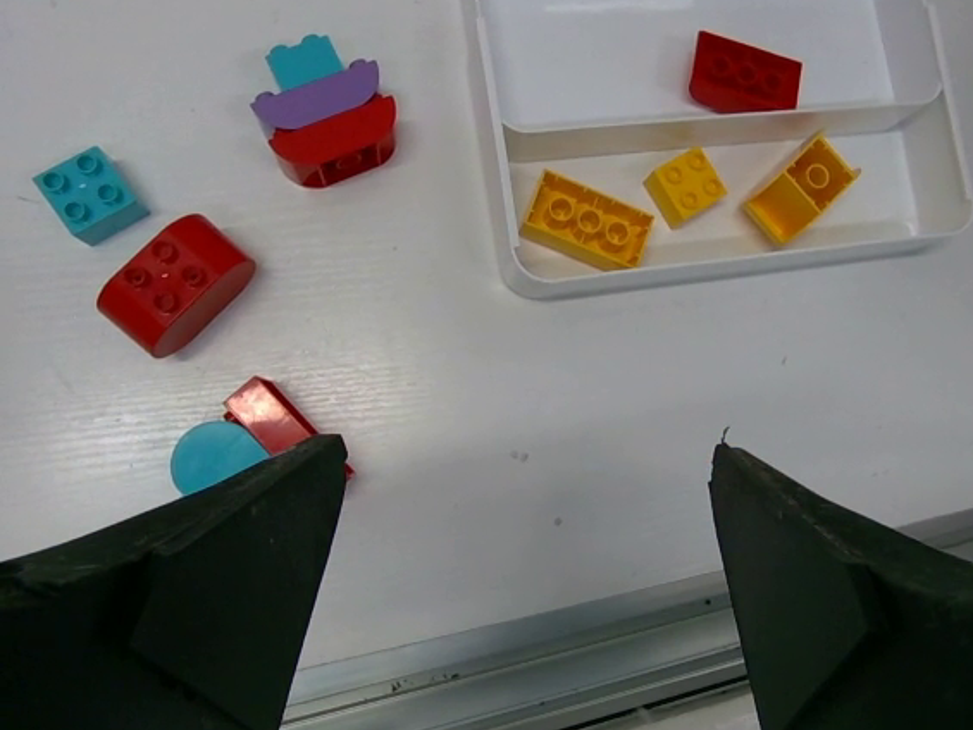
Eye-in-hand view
Question: If the robot finishes with the teal brick at 86,191 and moves on to the yellow brick at 682,185, is its sideways motion in the image to the right or left?
Answer: right

Question: If you trim the photo inward from its left edge, which gets cut off first, the red rounded lego at 181,279 or the yellow brick at 682,185?
Answer: the red rounded lego

Question: Holding the gripper still, which way must the red rounded lego at 181,279 be shifted, right or left as the camera sees it, to end up at the gripper?
Answer: right

